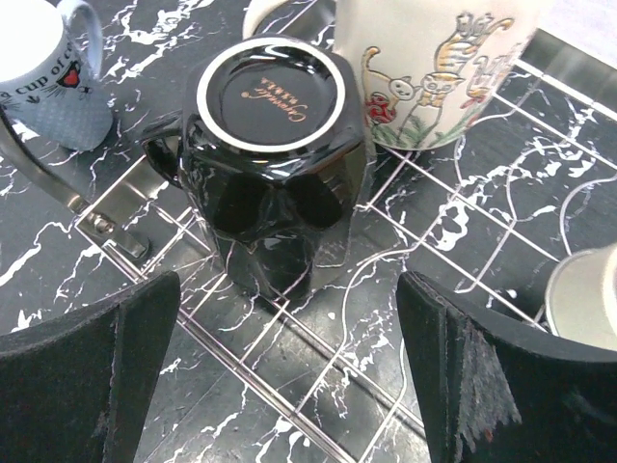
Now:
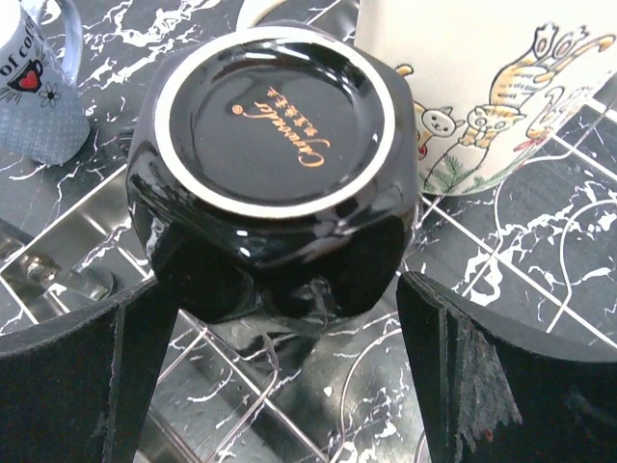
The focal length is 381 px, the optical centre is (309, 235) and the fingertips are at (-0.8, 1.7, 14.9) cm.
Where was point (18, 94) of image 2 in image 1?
[64, 89]
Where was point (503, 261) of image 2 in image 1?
[468, 205]
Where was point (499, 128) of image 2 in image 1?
[446, 90]
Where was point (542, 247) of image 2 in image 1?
[500, 192]
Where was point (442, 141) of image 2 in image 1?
[406, 103]
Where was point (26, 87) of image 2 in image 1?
[69, 83]
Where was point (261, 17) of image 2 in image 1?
[263, 17]
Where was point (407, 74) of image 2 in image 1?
[375, 54]
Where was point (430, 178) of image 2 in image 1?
[401, 136]
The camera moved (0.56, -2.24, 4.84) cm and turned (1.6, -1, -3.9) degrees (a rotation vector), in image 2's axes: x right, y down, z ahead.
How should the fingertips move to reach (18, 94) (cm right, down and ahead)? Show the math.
Match in image 1: (64, 89)
Lens distortion: small
Without the rotation = (64, 89) rotated by (-1.6, 1, 3.9) degrees = (86, 87)
Disparity in x = 86 - 18 = 68 px
Pixels from centre = 86 - 309 = -223 px
Depth = (focal length · move right - pixels from centre · move ahead) / disparity = (381 · 0.56 - (-223) · 4.84) / 68 = (213.36 - (-1079.32)) / 68 = 1292.68 / 68 = 19.0 cm
Right of the camera ≈ -14.7 cm
Down from the camera ≈ -7.1 cm
Offset = (right, down, depth) - fingertips = (-14.7, -7.1, 19.0) - (-0.8, 1.7, 14.9) = (-13.9, -8.8, 4.1) cm
Between the fingers? no
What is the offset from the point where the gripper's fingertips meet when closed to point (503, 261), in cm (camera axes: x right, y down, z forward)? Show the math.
Match in image 1: (468, 205)
Lens distortion: small
Without the rotation = (468, 205) rotated by (-1.6, 1, 3.9) degrees = (477, 227)
Disparity in y = 227 - 261 = -34 px
Pixels from centre = 227 - 235 = -8 px
Depth = (focal length · move down - pixels from centre · move ahead) / disparity = (381 · (-2.24) - (-8) · 4.84) / (-34) = (-853.44 - (-38.72)) / (-34) = -814.72 / (-34) = 24.0 cm
Right of the camera = (x - centre x) · depth / focal length = (503 - 309) · 24.0 / 381 = 12.2 cm
Down from the camera = (y - centre y) · depth / focal length = (261 - 235) · 24.0 / 381 = 1.6 cm
Offset = (right, down, depth) - fingertips = (12.2, 1.6, 24.0) - (-0.8, 1.7, 14.9) = (13.0, -0.1, 9.1) cm
Between the fingers? no
